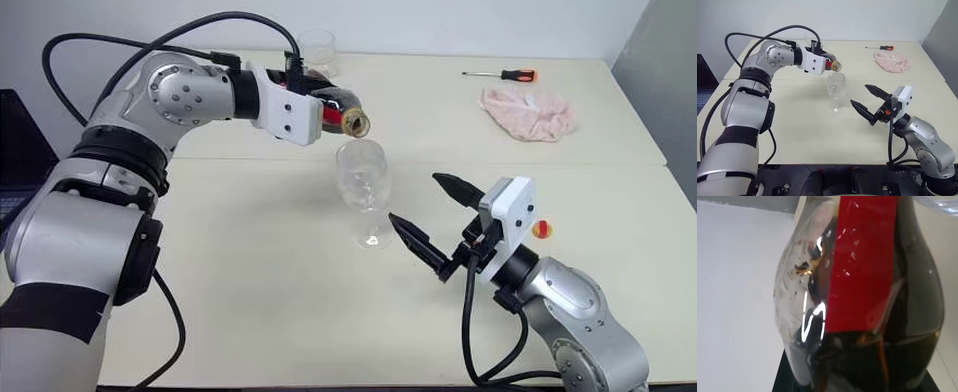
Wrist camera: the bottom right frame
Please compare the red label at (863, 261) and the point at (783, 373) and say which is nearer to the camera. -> the point at (783, 373)
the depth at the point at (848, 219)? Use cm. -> roughly 10.0 centimeters
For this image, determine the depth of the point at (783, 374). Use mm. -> roughly 61 millimeters
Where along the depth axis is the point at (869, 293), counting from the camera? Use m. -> roughly 0.087 meters
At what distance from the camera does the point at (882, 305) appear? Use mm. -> roughly 89 millimeters
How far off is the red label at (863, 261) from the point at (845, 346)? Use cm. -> roughly 5.0 centimeters
